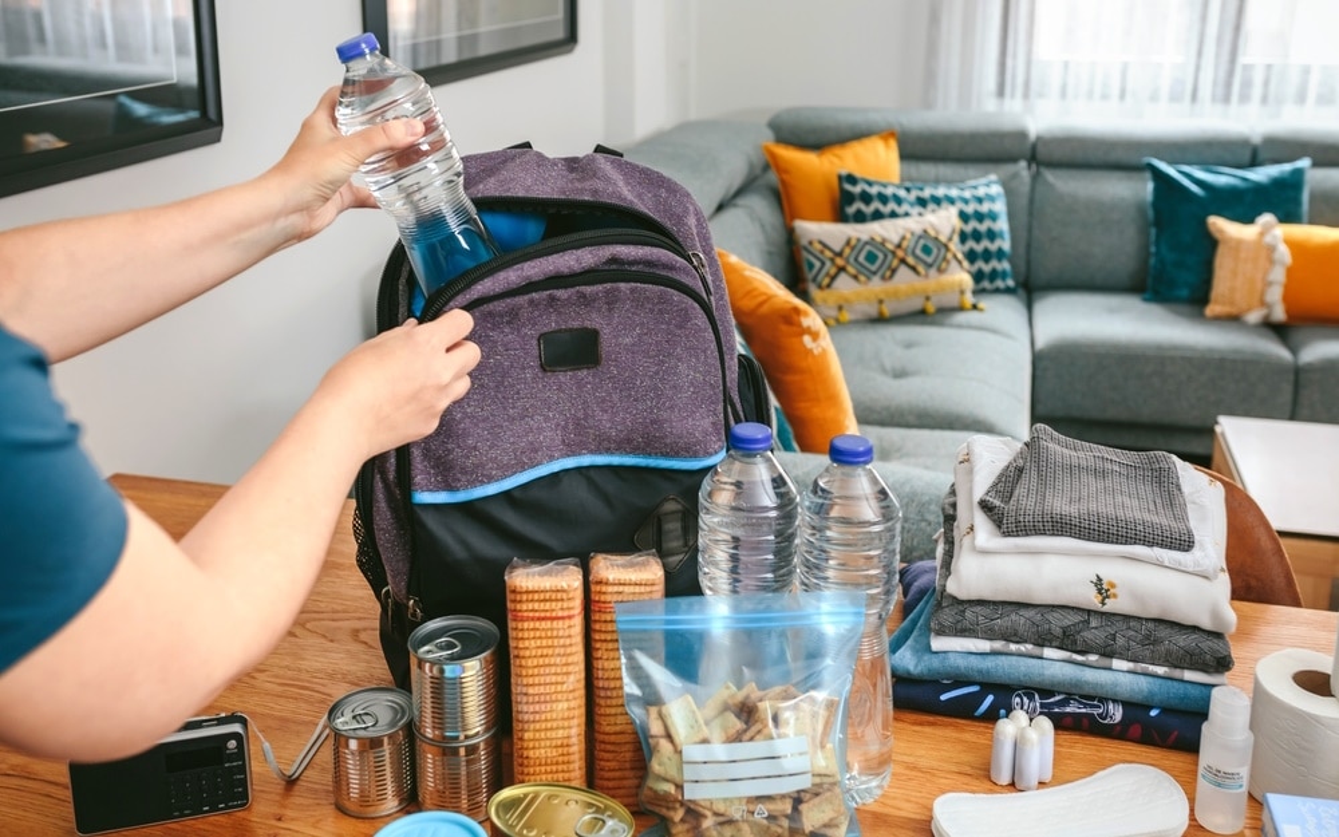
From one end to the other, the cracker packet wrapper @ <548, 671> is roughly 0.6 feet.
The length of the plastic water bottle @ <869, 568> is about 1.0 feet.
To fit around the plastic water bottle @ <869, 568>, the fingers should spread 0.3 feet.
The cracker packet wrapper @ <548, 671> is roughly 0.2 feet across.
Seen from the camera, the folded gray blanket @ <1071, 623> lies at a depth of 5.6 feet.
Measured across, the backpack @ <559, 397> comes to 1.0 feet.
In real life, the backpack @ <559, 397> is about 1.6 feet long.
